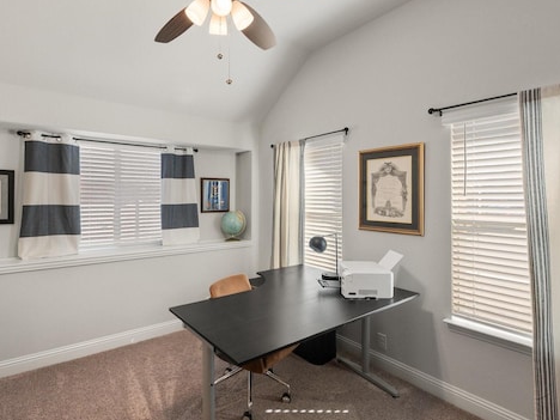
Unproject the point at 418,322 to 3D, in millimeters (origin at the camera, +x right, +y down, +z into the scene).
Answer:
(1018, 845, 2448)

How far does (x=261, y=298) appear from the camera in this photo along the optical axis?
2.10m

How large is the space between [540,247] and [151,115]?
125 inches

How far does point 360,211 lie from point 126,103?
2417 mm

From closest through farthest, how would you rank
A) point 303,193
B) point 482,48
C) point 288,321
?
1. point 288,321
2. point 482,48
3. point 303,193

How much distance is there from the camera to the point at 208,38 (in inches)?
99.0

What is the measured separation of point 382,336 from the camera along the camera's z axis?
266 centimetres

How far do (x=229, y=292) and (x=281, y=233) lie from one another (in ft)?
3.99

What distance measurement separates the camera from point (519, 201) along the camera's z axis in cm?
201

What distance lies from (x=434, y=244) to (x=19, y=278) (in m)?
3.28

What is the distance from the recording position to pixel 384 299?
2216 mm

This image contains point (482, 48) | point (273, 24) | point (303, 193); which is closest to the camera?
point (482, 48)

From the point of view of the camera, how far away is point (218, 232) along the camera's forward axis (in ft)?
12.7

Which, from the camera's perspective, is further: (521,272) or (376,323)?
(376,323)

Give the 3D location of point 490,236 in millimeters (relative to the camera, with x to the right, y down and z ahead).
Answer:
(1326, 167, 2127)

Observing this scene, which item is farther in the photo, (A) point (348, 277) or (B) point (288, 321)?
(A) point (348, 277)

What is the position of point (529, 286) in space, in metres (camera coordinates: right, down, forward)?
(1.44, 0.45, 1.98)

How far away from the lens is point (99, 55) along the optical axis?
229 centimetres

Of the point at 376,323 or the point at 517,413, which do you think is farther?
the point at 376,323

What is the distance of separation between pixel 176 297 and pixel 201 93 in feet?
7.18

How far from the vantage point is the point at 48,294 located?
97.4 inches

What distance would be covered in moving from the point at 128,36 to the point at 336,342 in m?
3.18

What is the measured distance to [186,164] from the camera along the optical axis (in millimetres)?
3419
